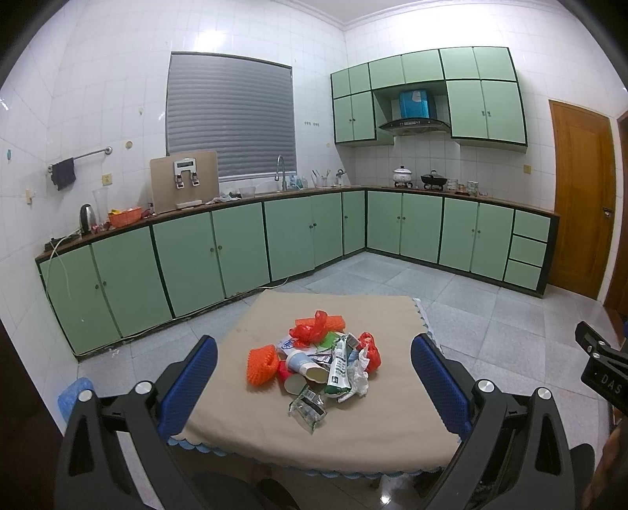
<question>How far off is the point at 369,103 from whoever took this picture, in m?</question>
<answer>~2.28 m</answer>
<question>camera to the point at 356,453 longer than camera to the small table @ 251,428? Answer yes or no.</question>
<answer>No</answer>
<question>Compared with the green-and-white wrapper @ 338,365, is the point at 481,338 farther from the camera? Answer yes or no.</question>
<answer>Yes</answer>
